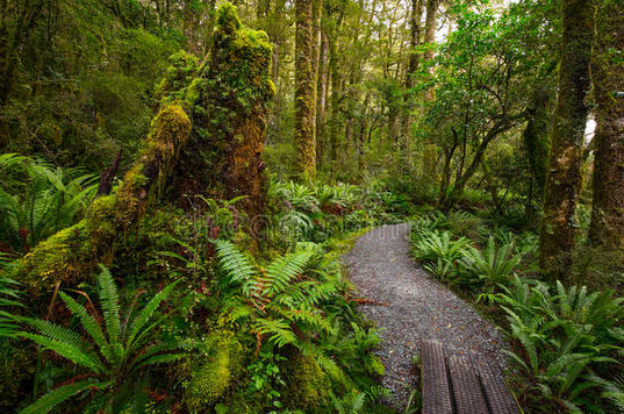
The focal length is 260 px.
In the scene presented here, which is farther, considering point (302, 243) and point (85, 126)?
point (85, 126)

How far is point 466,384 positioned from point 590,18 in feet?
22.0

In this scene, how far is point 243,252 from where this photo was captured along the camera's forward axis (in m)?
3.26

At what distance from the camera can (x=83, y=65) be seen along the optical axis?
670 cm

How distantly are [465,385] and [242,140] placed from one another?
434 cm

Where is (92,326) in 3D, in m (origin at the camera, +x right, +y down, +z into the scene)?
(-1.55, 0.84, 1.85)

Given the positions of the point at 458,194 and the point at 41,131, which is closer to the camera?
the point at 41,131

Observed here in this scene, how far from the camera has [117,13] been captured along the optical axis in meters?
6.85

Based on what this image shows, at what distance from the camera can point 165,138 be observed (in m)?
3.12

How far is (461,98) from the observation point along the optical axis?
796cm

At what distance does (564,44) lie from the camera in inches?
201

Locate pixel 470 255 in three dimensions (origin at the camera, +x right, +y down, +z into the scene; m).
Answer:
(3.50, 1.08, 5.78)

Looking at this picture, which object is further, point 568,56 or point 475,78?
point 475,78

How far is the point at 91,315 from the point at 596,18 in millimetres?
9071

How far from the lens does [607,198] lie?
16.2 feet

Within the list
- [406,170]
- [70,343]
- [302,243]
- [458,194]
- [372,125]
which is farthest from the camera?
[372,125]

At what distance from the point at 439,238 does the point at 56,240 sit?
23.7 feet

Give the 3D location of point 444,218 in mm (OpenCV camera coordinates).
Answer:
(4678, 413, 9273)

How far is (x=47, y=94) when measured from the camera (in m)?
6.09

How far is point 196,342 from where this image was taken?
201 centimetres

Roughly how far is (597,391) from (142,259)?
5264 mm

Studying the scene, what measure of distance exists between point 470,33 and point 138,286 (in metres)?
9.74

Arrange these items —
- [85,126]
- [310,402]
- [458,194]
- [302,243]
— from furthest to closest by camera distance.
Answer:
[458,194]
[85,126]
[302,243]
[310,402]
